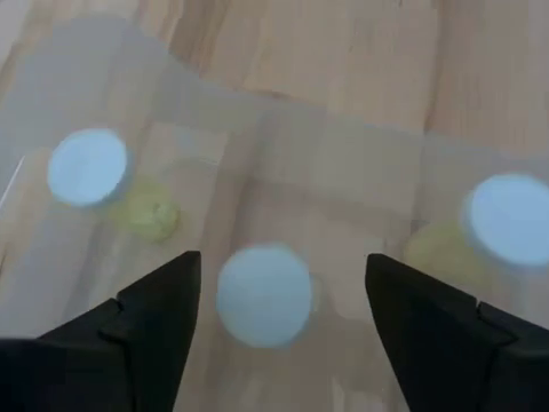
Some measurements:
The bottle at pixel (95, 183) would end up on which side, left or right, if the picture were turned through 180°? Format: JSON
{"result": "right"}
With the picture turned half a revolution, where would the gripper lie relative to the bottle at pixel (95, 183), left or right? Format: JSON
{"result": "left"}
